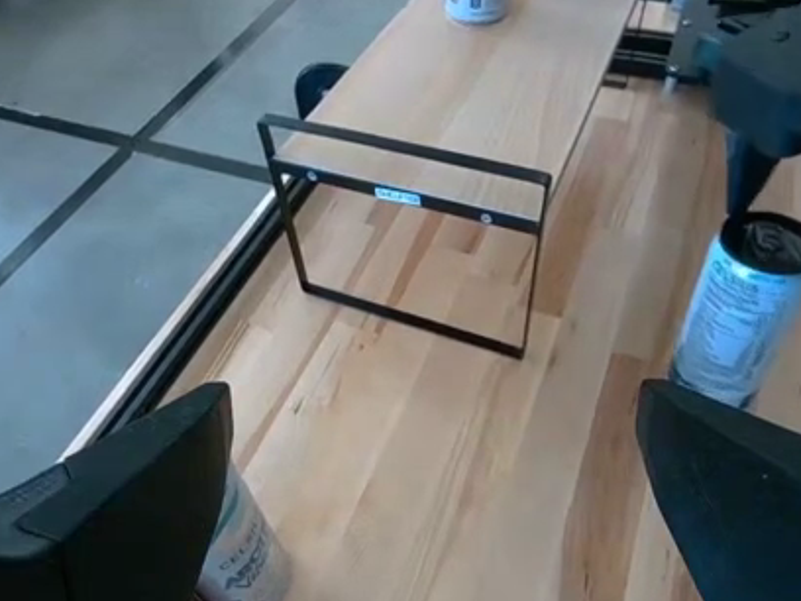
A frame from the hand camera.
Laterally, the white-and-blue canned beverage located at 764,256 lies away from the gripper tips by 19.7 centimetres to the right.
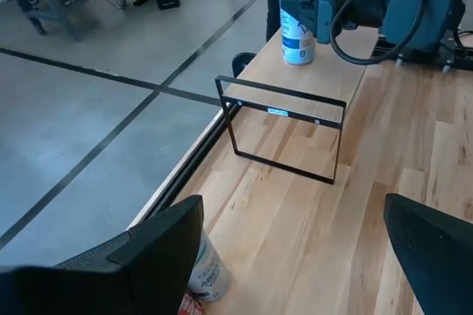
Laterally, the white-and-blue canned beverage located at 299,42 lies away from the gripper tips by 3.7 centimetres to the right.
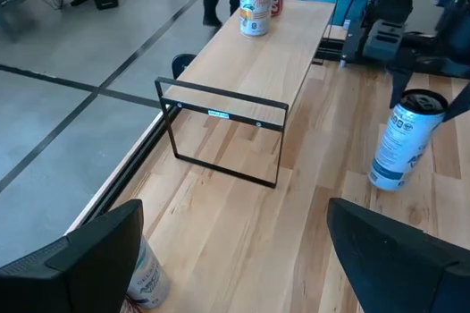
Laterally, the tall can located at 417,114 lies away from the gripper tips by 24.9 centimetres to the right.
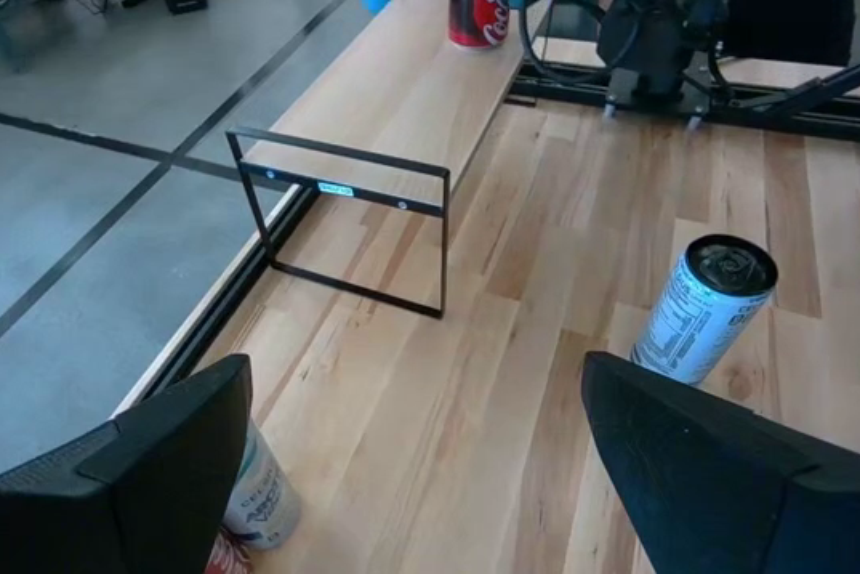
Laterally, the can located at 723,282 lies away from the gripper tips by 21.2 centimetres to the right.
